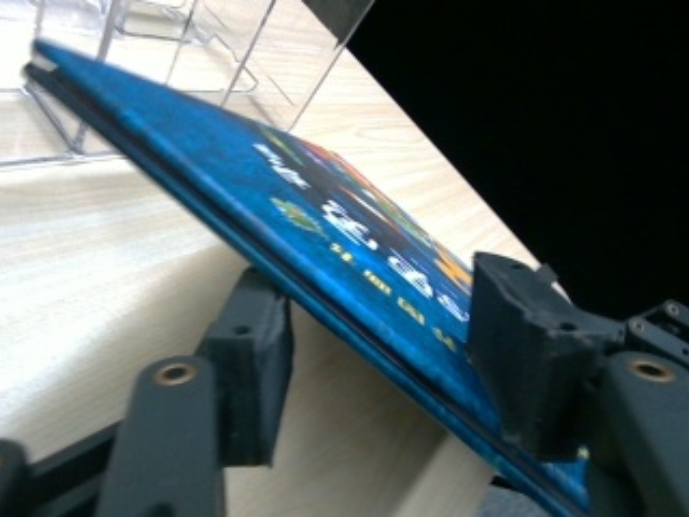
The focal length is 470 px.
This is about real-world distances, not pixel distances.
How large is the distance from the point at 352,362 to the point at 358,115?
11.16 inches

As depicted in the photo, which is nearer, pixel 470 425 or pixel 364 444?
pixel 470 425

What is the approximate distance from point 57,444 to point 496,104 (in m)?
0.678

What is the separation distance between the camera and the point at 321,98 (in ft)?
1.434

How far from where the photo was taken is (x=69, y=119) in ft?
0.794

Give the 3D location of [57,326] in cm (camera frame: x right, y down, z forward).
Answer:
(-11.2, 2.6, 18.1)

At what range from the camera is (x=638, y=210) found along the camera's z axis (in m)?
0.620

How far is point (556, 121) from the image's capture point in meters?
0.645

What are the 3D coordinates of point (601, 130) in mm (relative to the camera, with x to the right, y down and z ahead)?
(343, -171, 619)

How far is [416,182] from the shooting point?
44.5 centimetres

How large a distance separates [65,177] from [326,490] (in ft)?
0.620

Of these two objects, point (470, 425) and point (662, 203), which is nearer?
point (470, 425)

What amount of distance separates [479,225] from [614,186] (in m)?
0.286

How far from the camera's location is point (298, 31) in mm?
288

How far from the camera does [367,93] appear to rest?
0.510 meters

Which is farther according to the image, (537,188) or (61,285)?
(537,188)

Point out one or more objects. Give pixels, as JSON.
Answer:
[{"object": "book", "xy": [319, 184]}]

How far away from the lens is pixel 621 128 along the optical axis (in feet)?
1.991
